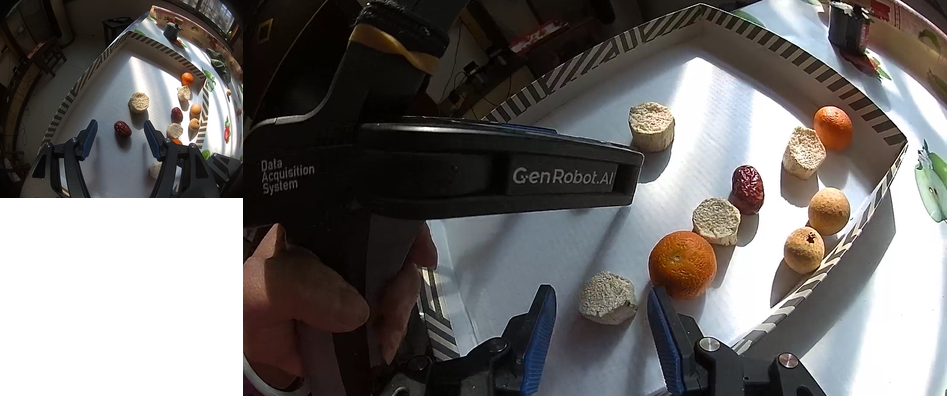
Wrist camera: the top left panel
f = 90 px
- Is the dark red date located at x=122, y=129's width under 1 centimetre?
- no
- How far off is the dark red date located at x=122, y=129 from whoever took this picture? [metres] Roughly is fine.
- 0.12 metres
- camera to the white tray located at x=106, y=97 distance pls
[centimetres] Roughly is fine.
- 15 centimetres
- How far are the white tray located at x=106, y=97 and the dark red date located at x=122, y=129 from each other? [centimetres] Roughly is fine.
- 6 centimetres
